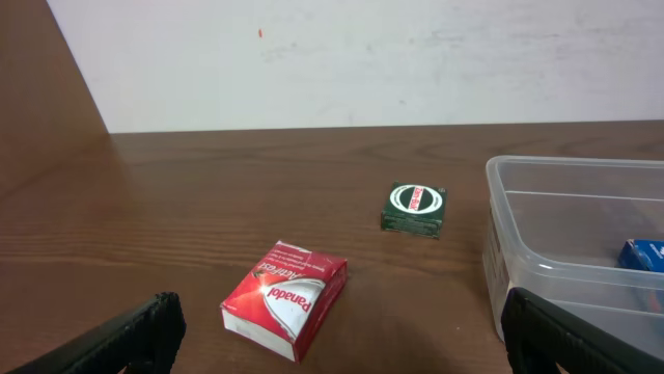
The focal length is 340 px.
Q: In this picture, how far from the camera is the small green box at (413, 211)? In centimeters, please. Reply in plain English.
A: I'd estimate 35 cm.
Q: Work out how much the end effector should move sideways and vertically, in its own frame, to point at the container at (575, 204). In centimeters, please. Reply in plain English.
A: The in-plane displacement from the gripper axis to the container at (575, 204) amounts to 22 cm to the right and 7 cm down.
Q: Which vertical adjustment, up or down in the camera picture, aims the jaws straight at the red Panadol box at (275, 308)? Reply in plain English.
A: Down in the wrist-cam view.
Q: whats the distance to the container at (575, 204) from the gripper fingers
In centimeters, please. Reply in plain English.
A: 30 cm in a straight line.
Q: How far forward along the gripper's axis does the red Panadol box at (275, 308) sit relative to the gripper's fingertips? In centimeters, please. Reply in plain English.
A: 12 cm in the pointing direction.
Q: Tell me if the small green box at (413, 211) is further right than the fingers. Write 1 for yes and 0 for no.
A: 1
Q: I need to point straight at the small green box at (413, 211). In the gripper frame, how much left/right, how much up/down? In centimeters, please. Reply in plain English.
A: It's 8 cm to the right and 10 cm down in the gripper's frame.
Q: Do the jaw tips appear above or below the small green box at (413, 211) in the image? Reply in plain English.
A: The jaw tips appear below the small green box at (413, 211) in the image.
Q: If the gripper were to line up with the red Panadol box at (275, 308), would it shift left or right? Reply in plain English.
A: Left!
